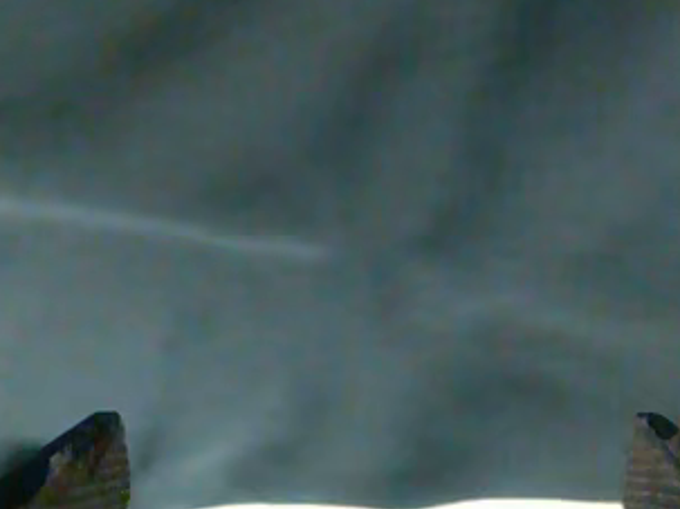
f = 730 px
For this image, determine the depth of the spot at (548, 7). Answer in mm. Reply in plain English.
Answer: Relative to the camera, the spot at (548, 7) sits at a depth of 117 mm.
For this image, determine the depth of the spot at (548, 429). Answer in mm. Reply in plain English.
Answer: Relative to the camera, the spot at (548, 429) sits at a depth of 182 mm.
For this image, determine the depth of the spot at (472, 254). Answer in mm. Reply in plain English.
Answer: Relative to the camera, the spot at (472, 254) sits at a depth of 156 mm.
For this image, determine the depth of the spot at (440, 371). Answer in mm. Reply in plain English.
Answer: Relative to the camera, the spot at (440, 371) sits at a depth of 185 mm.
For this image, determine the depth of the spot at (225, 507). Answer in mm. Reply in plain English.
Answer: Relative to the camera, the spot at (225, 507) sits at a depth of 289 mm.
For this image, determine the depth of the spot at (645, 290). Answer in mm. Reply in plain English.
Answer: Relative to the camera, the spot at (645, 290) sits at a depth of 144 mm.
